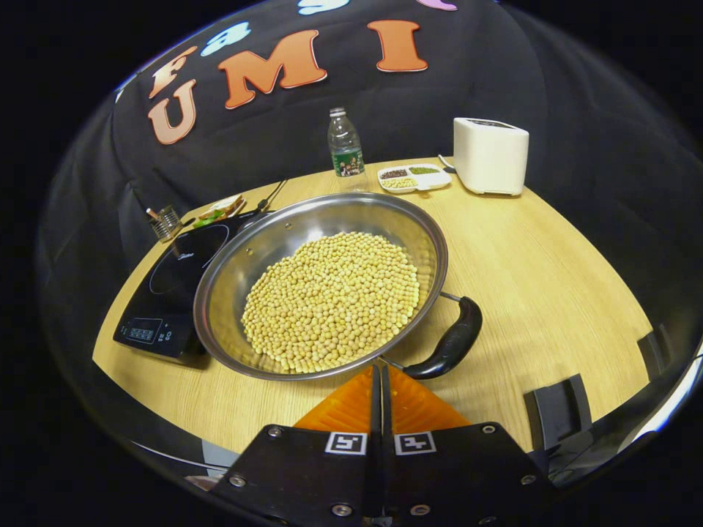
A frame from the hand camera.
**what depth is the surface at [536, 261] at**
0.227 m

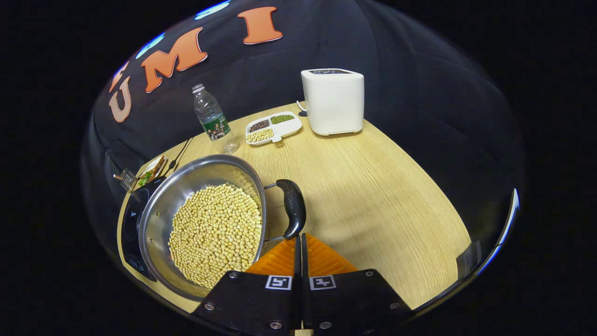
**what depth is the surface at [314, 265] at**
0.085 m

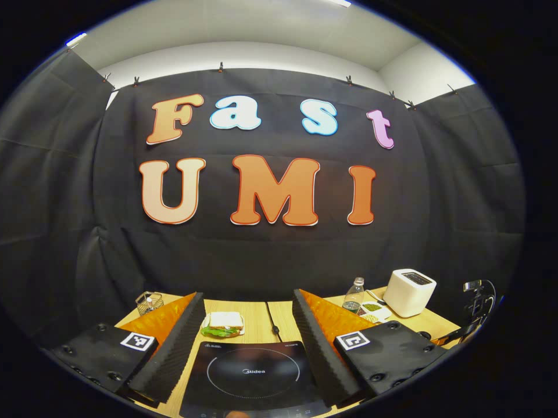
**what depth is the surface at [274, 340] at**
0.442 m

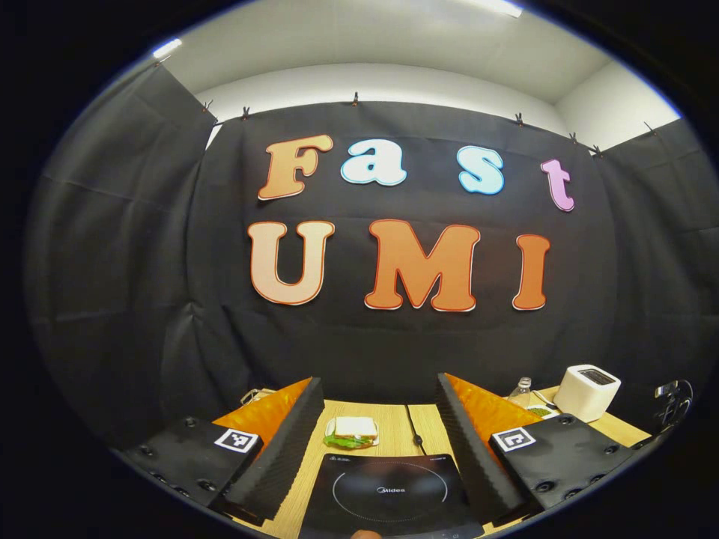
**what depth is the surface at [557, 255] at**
0.666 m

